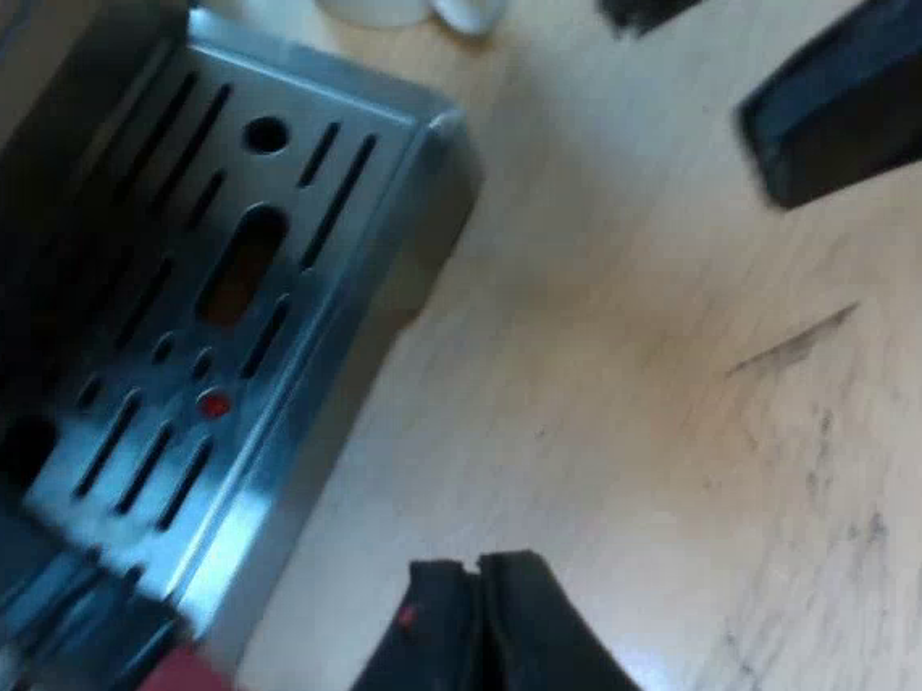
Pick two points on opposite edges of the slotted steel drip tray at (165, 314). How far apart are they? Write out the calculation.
Real size ~ 21.4 cm
Edges: (49, 524), (298, 47)
Size in the image = sqrt((298 - 49)**2 + (524 - 47)**2) = 538 px
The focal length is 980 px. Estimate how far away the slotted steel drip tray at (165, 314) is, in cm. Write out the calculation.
Distance = focal length * real size / size in the image = 980 * 21.4 / 538 = 39.0 cm
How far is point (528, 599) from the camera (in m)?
0.101
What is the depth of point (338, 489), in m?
0.392
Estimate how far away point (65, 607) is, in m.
0.318
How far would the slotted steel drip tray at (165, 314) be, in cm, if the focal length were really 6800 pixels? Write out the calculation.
Distance = focal length * real size / size in the image = 6800 * 21.4 / 538 = 270.5 cm
